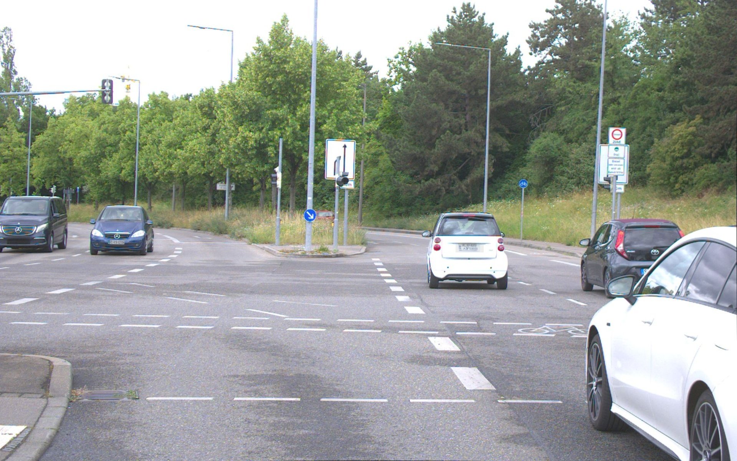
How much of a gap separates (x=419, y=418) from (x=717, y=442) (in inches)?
138

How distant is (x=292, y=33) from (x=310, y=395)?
53329mm

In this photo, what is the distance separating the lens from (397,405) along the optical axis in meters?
10.2

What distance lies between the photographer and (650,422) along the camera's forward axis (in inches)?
305

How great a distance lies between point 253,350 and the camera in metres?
13.7

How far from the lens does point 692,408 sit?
6.65 meters

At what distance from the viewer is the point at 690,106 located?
75.6m

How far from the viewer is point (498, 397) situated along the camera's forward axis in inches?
417

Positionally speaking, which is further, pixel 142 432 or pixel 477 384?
pixel 477 384

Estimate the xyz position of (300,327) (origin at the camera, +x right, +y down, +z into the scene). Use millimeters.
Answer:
(-834, 1280, 16704)

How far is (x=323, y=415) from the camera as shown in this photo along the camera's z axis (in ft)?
31.5

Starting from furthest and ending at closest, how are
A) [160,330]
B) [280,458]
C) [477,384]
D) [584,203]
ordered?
[584,203] → [160,330] → [477,384] → [280,458]

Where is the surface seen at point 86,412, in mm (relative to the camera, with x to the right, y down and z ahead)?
(-2048, 1361, 9641)

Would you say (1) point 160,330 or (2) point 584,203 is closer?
(1) point 160,330

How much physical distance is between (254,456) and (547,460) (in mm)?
1795

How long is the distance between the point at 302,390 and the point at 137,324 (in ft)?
21.0

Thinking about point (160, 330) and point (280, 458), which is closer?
point (280, 458)

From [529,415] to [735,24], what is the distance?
6337 centimetres

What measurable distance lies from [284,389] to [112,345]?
144 inches

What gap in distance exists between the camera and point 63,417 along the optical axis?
9.12 metres

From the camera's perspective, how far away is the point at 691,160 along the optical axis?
71.1 m

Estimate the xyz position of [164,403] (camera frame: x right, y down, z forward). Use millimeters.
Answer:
(-1548, 1357, 10114)

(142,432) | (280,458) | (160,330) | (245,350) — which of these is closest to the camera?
(280,458)
